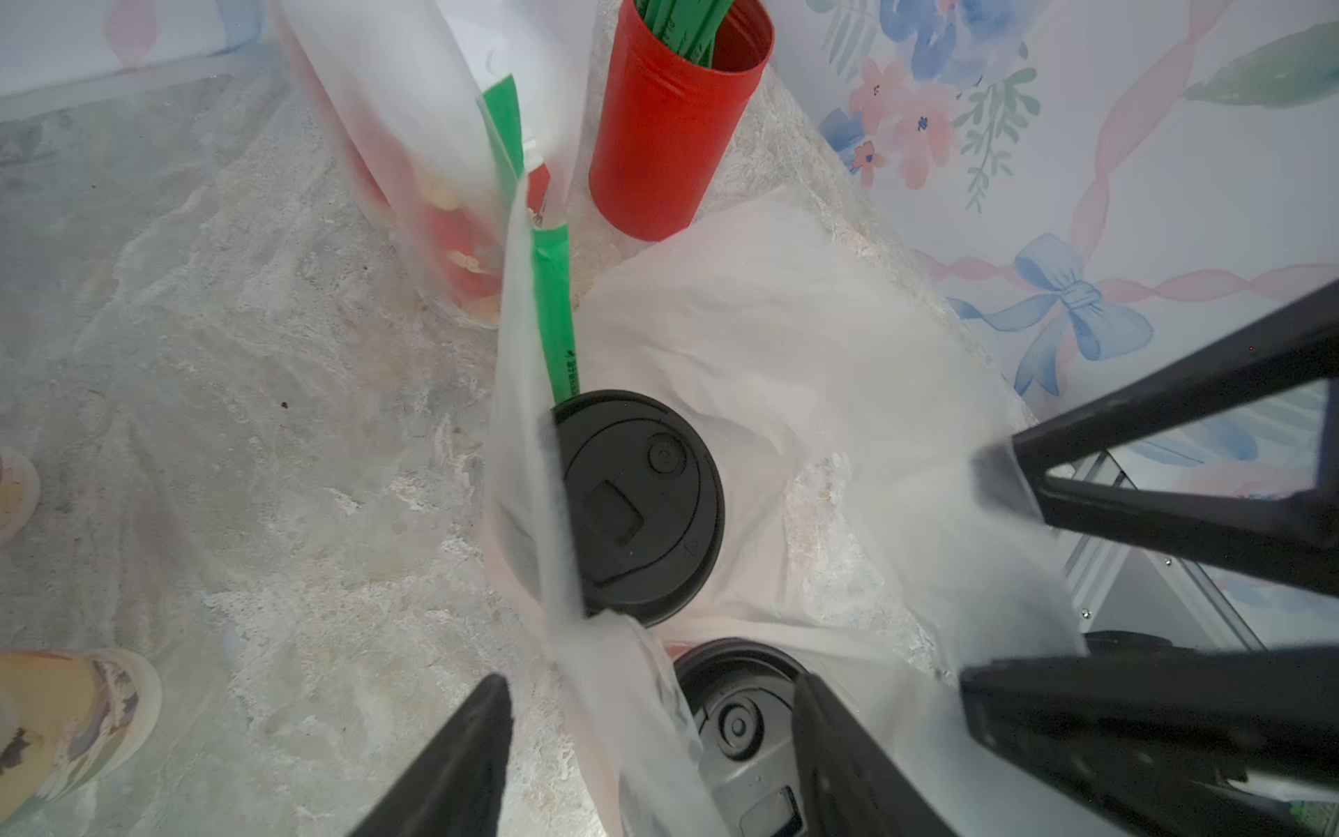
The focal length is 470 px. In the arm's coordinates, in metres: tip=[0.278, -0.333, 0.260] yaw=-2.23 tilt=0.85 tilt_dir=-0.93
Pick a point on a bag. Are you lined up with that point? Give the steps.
Bag: pixel (848, 579)
Spot straight below the gripper: (555, 632)
Offset right in the image ~ 0.239 m
Offset up in the image ~ 0.033 m
Image right, in the arm's axes = (cos(yaw), sin(yaw)) = (cos(-2.23), sin(-2.23)) = (-0.612, -0.790)
Image up, in the arm's axes = (-sin(yaw), cos(yaw)) = (0.790, -0.612)
Move = offset right * image right + offset up * image up = 0.239 * (-0.612, -0.790) + 0.033 * (0.790, -0.612) = (-0.120, -0.209) m
New position = tip + move = (0.278, -0.333) + (-0.120, -0.209) = (0.158, -0.542) m
Distance to move = sqrt((-0.120)**2 + (-0.209)**2) = 0.241 m
Lined up (within 0.02 m)? 0.241 >= 0.02, so no
